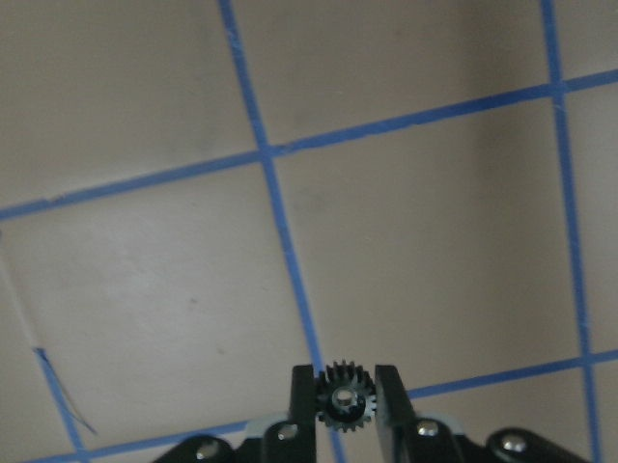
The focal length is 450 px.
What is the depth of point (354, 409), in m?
0.141
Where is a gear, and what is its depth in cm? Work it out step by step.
Pixel: (346, 390)
Edges: (344, 361), (347, 429)
Span in pixels = √((347 - 344)² + (429 - 361)²) = 68 px
Physical span ≈ 2.1 cm
Distance from the camera = focal length · physical span / span in pixels = 450 · 2.1 / 68 = 13.9 cm
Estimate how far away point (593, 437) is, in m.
0.422
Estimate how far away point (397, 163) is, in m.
0.367
